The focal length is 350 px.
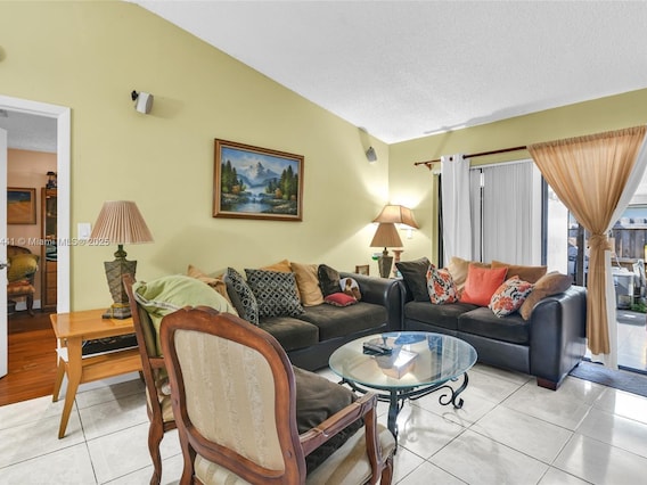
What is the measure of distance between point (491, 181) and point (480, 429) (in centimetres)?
279

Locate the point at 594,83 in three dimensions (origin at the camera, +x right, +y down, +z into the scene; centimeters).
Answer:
(228, -134, 294)

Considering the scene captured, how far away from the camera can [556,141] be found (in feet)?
10.9

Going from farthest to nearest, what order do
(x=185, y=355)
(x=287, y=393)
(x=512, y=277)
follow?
1. (x=512, y=277)
2. (x=185, y=355)
3. (x=287, y=393)

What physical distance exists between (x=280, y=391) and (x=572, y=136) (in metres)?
3.75

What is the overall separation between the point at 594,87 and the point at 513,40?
3.48ft

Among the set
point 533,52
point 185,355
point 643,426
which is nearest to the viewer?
point 185,355

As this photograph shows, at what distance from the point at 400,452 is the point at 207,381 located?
1384 millimetres

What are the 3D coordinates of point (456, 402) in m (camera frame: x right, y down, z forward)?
(0.93, 1.12, 2.46)

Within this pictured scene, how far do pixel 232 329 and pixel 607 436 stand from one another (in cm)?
241

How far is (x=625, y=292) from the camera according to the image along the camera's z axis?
3226 mm

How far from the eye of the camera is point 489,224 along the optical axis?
4060 mm

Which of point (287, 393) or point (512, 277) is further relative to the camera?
point (512, 277)

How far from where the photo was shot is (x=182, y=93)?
310 cm

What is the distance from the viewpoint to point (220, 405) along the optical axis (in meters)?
1.05

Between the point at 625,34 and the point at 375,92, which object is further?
the point at 375,92

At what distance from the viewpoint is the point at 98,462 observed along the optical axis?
187cm

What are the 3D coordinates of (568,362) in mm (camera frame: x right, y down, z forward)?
(1983, 970, 2821)

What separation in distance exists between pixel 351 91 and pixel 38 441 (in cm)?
368

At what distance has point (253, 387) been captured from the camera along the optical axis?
935 millimetres

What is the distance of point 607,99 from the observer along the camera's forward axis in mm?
3132

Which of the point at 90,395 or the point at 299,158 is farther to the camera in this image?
the point at 299,158

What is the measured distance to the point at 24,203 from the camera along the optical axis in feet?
16.1
